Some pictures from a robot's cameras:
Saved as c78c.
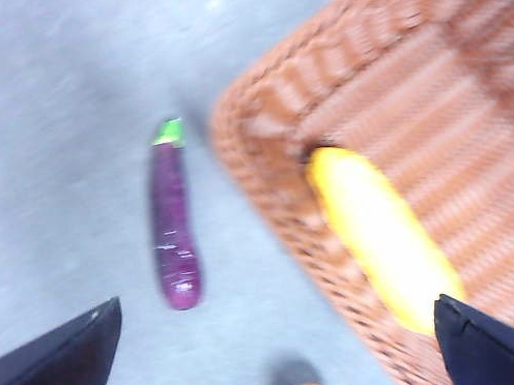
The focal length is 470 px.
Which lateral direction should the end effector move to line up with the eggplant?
Left

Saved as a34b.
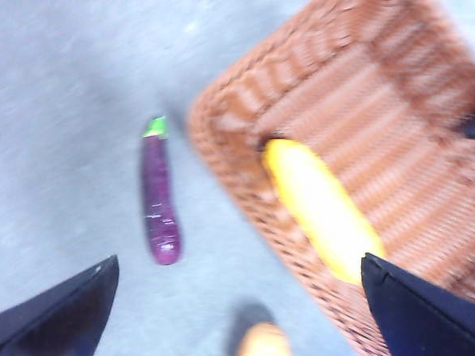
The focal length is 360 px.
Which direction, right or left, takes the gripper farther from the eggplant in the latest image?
Right

